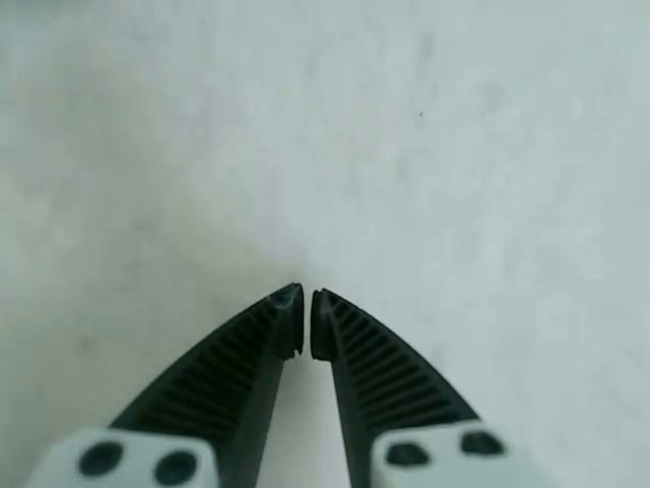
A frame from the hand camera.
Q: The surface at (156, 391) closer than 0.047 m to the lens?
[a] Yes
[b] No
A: b
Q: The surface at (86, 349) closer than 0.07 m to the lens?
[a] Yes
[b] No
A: b
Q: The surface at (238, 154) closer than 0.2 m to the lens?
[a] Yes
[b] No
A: a
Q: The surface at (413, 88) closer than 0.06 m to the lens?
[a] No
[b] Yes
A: a
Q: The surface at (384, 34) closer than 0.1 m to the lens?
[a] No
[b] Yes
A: a
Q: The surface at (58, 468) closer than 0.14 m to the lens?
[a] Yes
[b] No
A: a
